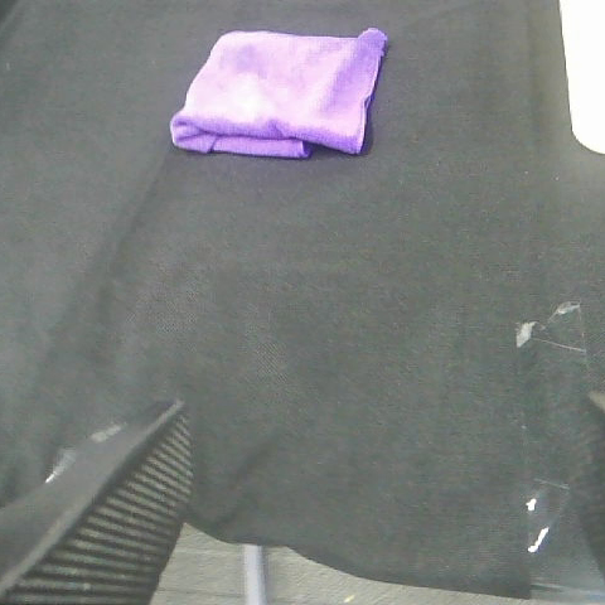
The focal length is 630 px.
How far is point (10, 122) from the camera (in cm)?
59.1
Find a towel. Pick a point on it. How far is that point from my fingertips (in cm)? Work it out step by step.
Where the fingertips would meet: pixel (405, 493), depth ~ 11.6 cm
Towel: pixel (272, 93), depth ~ 57.8 cm
Forward = object depth - fingertip depth = 57.8 - 11.6 = 46.2 cm
Right of the fingertips ~ -10.1 cm
Down from the fingertips ~ -21.0 cm
Straight-line distance = sqrt(forward**2 + right**2 + down**2) = sqrt(46.2**2 + (-10.1)**2 + (-21.0)**2) = 51.7 cm
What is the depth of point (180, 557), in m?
0.36
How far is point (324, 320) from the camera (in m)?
0.44
